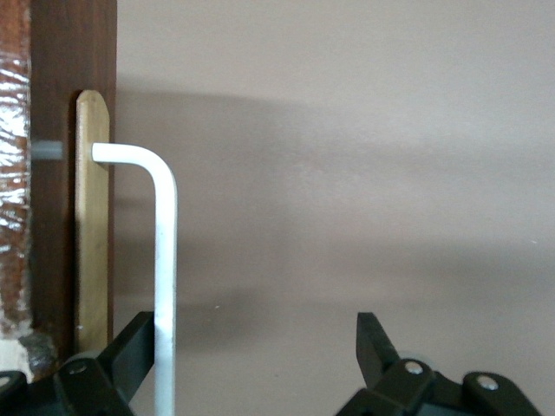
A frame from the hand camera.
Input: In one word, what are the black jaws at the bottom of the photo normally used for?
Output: Gripping
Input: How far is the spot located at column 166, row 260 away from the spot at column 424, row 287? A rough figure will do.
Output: 25cm
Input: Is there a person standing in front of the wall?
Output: No, there is nobody in view.
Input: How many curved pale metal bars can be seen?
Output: There is one curved pale metal bar.
